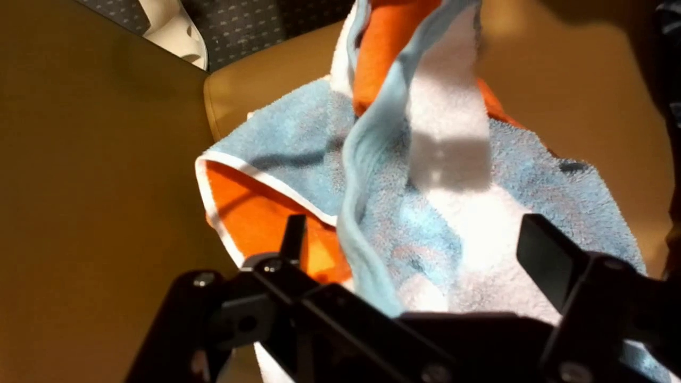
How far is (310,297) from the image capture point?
94 millimetres

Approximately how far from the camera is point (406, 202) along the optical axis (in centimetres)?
23.8

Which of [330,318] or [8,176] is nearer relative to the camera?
[330,318]

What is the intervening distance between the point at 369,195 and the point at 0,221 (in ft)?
0.539

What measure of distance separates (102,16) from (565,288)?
326 mm

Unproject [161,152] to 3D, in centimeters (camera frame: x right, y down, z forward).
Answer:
(-14.1, -3.1, 30.3)

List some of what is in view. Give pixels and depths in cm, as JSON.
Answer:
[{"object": "striped towel", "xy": [447, 159], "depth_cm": 23.4}]

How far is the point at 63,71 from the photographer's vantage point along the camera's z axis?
0.751 feet

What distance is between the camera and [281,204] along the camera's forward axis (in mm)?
274

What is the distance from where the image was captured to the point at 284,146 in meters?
0.292

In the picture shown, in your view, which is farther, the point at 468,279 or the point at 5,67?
the point at 468,279

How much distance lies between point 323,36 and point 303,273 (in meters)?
0.315

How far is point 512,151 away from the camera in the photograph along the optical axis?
0.783ft

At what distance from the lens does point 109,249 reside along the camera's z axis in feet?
0.744

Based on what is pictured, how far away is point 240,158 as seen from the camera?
273 millimetres

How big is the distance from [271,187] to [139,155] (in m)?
0.098

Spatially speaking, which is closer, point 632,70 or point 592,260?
point 592,260

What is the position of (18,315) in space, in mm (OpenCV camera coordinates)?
(-141, 54, 170)
